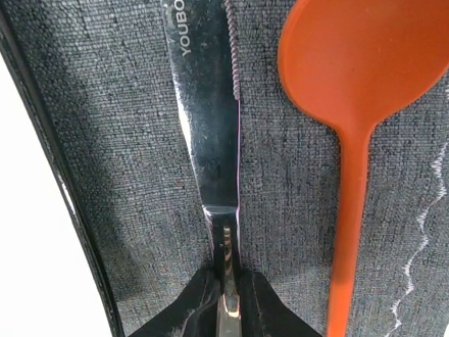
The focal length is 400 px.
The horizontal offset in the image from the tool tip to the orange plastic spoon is 1.2 in right.
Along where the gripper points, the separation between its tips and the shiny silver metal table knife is 0.5 in.
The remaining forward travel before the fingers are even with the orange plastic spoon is 0.2 in.
